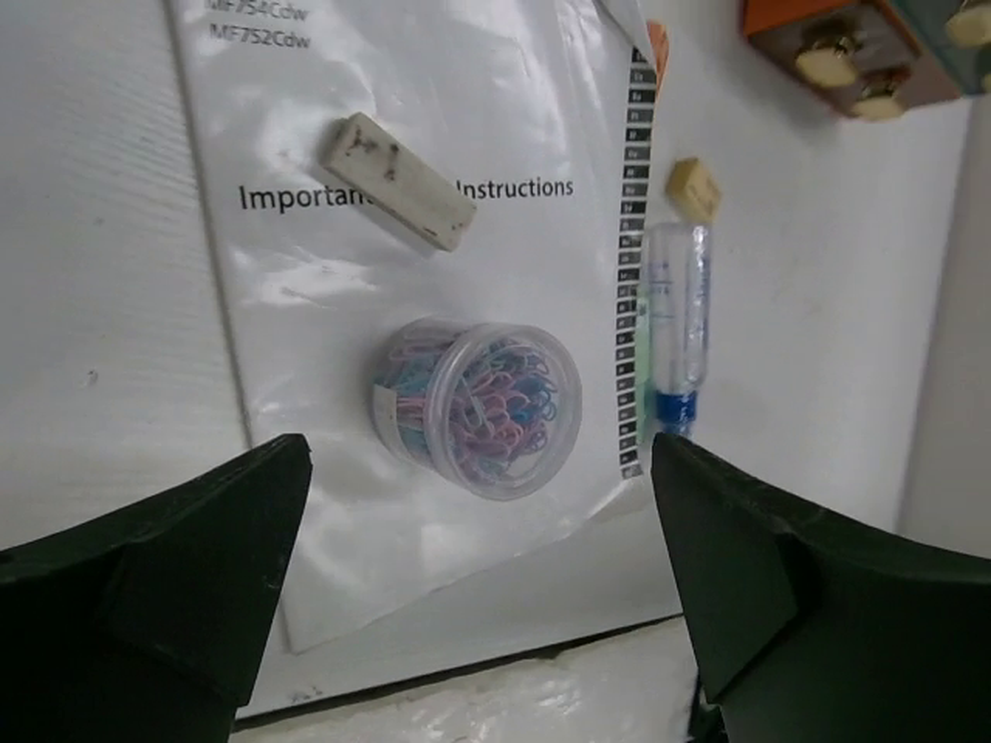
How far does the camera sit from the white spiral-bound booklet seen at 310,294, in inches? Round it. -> Around 8 in.
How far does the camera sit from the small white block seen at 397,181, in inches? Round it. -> Around 8 in.
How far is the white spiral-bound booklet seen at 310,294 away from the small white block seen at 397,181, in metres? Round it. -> Best guess: 0.05 m.
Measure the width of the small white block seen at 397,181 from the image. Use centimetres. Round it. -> About 2 cm, judging by the image.
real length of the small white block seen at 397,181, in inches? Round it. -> It's 2 in long.
